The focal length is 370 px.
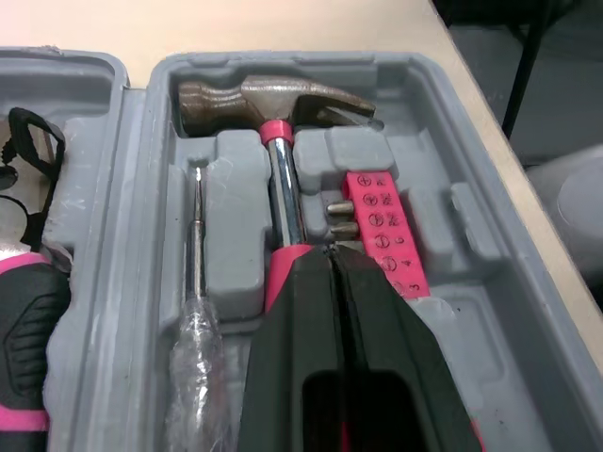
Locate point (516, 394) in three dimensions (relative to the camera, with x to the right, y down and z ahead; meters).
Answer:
(0.061, 0.046, 0.102)

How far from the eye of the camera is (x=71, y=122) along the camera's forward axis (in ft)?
0.42

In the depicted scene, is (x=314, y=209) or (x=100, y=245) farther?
(x=314, y=209)

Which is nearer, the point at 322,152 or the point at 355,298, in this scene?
the point at 355,298

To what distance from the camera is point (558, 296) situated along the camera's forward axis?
0.346 feet

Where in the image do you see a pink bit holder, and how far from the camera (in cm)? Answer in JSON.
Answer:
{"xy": [381, 226], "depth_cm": 11.6}

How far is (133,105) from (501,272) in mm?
138

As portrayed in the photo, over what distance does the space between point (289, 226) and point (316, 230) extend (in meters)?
0.01

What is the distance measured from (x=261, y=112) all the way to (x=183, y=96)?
0.098 feet

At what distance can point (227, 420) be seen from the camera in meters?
0.09

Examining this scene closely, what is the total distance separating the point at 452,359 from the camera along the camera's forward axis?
0.308 feet

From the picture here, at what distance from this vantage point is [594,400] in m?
0.09

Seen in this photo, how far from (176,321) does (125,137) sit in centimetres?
6.7

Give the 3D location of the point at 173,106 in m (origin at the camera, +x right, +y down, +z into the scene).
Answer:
(-0.049, -0.047, 0.143)

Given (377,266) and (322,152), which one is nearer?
(377,266)

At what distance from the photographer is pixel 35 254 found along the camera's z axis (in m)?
0.10

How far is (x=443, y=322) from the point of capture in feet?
0.32

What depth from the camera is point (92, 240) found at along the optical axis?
0.343 ft

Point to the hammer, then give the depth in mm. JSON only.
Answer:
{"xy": [283, 104], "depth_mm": 139}

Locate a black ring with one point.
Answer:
[29,151]

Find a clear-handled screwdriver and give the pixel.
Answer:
[196, 282]
